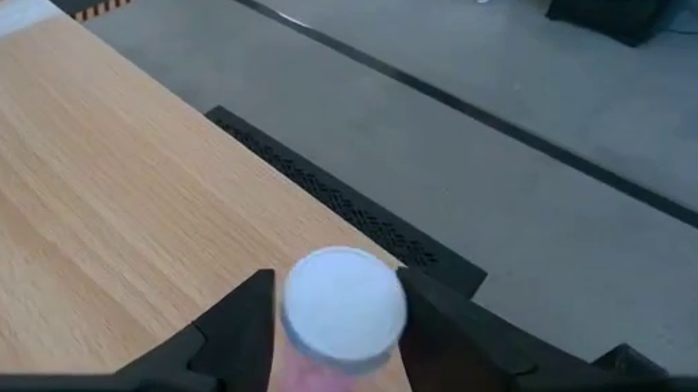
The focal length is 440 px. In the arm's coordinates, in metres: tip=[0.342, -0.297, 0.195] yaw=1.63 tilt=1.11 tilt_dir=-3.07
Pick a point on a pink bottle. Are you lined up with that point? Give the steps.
Pink bottle: at (345, 303)
Where the gripper would land if it went straight down: (337, 287)
Offset right in the image ≈ 0.000 m
Offset up in the image ≈ -0.011 m
Image right, in the arm's axes = (cos(yaw), sin(yaw)) = (cos(1.63), sin(1.63)) = (-0.059, 0.998)
Image up, in the arm's axes = (-sin(yaw), cos(yaw)) = (-0.998, -0.059)
Move = offset right × image right + offset up × image up = 0.000 × (-0.059, 0.998) + (-0.011) × (-0.998, -0.059) = (0.011, 0.001) m
Goal = tip + move = (0.342, -0.297) + (0.011, 0.001) = (0.353, -0.296) m
Length of the move = √(0.011² + 0.001²) = 0.011 m
Lined up (within 0.02 m)? 0.011 < 0.02, so yes
